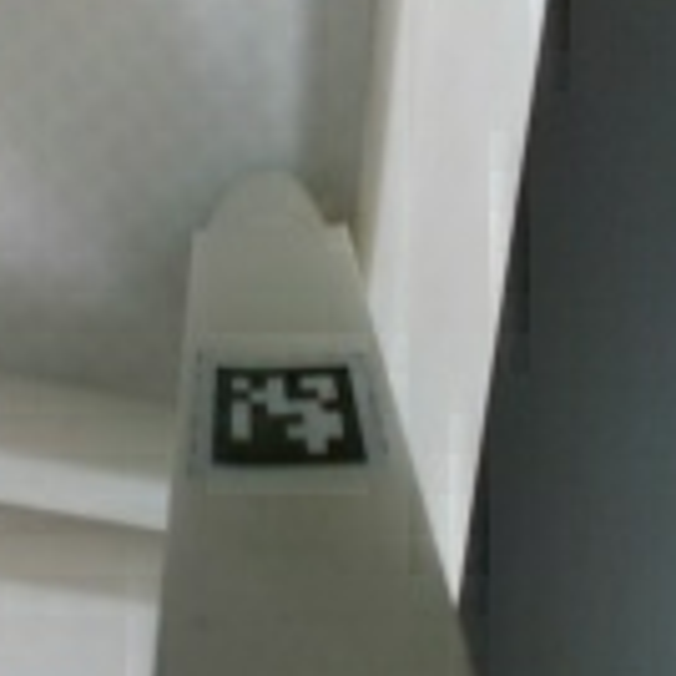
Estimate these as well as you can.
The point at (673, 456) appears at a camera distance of 21.5 cm.
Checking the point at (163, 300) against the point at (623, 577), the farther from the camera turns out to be the point at (623, 577).
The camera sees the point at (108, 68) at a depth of 17.6 cm.
